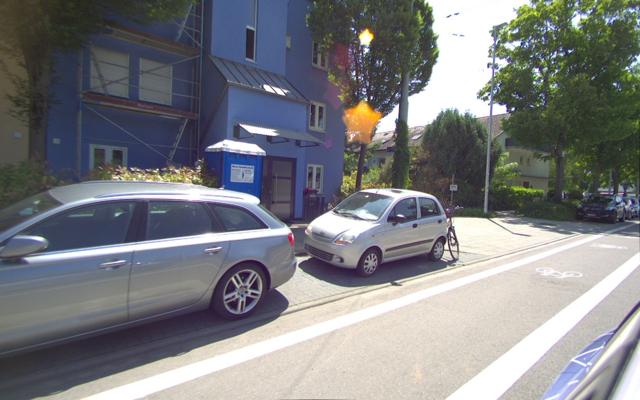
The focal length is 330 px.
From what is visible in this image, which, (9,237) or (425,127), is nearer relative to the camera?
(9,237)

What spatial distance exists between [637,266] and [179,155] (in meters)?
12.6

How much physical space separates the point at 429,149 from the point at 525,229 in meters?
9.94

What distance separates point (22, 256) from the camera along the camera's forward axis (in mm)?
2609

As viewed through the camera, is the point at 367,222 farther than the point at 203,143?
No

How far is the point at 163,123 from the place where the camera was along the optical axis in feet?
35.5

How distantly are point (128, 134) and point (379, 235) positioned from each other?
8461 millimetres

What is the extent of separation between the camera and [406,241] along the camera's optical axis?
6.51 meters

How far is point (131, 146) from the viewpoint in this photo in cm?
1026

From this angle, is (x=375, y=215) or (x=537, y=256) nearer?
(x=375, y=215)

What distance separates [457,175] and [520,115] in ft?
19.6

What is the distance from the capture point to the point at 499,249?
9367mm

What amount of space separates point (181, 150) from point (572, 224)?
720 inches

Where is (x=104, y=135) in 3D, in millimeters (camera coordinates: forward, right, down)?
(9805, -6266, -1729)

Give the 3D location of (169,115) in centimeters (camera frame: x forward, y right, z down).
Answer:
(1060, -468, -249)

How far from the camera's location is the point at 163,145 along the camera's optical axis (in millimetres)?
10848

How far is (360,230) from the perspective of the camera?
584cm

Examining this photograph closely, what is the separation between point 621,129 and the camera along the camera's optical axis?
21522 millimetres

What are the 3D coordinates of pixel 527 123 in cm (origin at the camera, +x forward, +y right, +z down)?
(2039, 1305, -430)

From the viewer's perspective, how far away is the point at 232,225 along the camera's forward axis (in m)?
4.06

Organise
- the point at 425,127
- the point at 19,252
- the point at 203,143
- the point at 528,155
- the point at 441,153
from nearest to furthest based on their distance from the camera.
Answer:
the point at 19,252
the point at 203,143
the point at 441,153
the point at 425,127
the point at 528,155

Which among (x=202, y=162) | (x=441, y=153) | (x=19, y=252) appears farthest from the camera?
(x=441, y=153)

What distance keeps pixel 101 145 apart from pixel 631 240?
58.3ft
